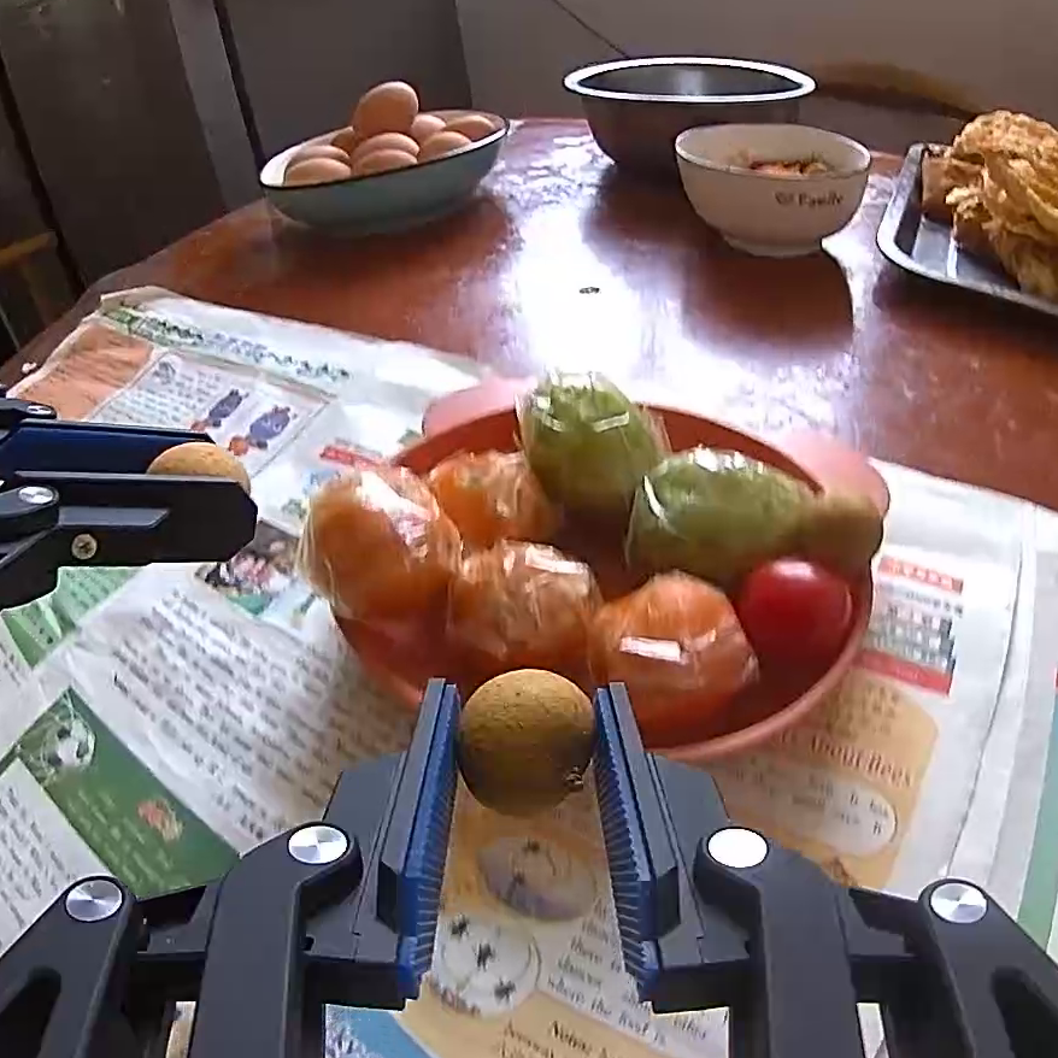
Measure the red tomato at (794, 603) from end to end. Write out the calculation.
Physical size ≈ 2.7 cm
Opposite edges: (792, 667), (797, 559)
Size in the image = √((797 - 792)² + (667 - 559)²) = 108 px
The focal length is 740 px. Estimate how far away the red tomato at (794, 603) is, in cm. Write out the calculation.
Depth = focal length × physical size / size in the image = 740 × 2.7 / 108 = 18.5 cm
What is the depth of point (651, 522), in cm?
19.7
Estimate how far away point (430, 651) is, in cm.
20.3
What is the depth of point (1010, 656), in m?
0.185
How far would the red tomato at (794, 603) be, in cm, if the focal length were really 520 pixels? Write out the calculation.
Depth = focal length × physical size / size in the image = 520 × 2.7 / 108 = 13.0 cm
